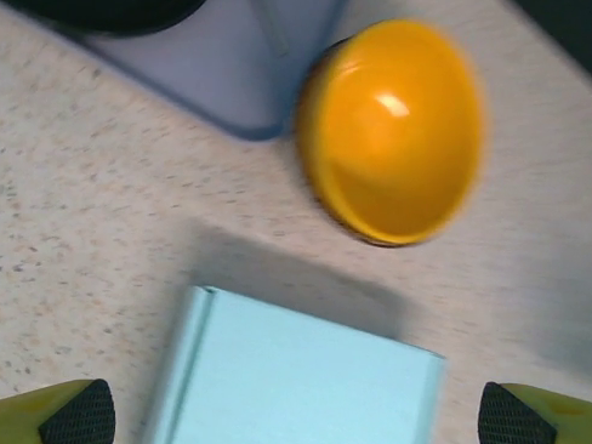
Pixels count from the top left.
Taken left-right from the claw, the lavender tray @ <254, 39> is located 0.028m to the left.
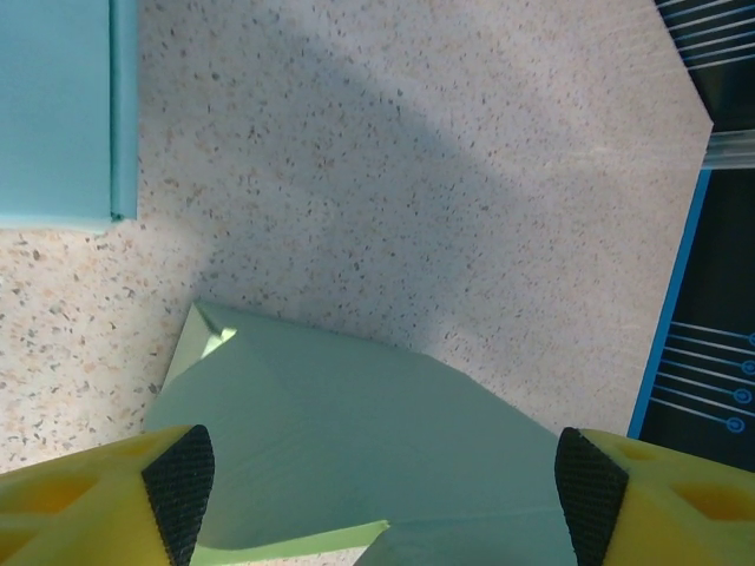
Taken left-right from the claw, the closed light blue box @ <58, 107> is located 0.099m to the left.
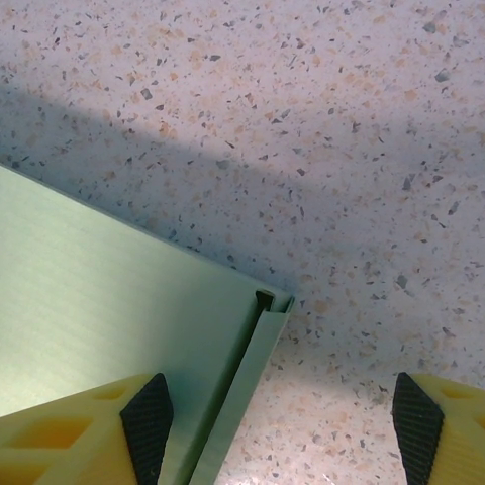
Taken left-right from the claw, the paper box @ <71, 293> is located 0.054m to the left.
